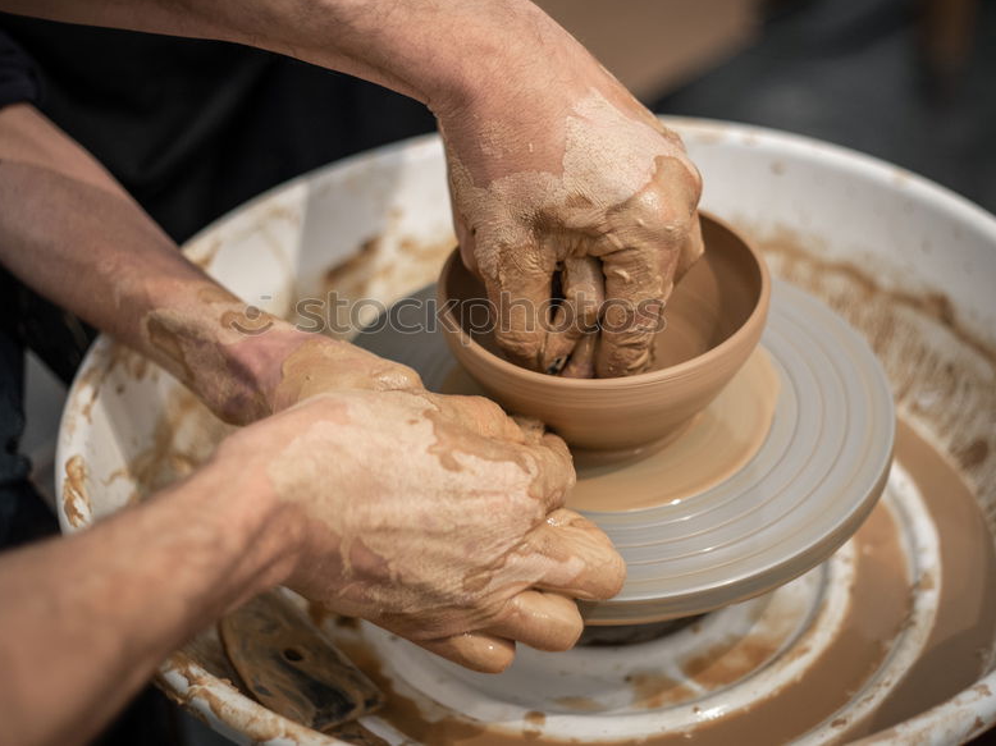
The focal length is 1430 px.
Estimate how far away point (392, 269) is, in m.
1.024
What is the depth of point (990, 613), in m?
0.787
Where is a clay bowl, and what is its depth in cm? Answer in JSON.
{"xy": [635, 399], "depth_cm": 71.4}
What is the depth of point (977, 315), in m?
0.881
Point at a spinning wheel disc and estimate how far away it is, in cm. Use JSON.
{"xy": [755, 497], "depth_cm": 75.6}
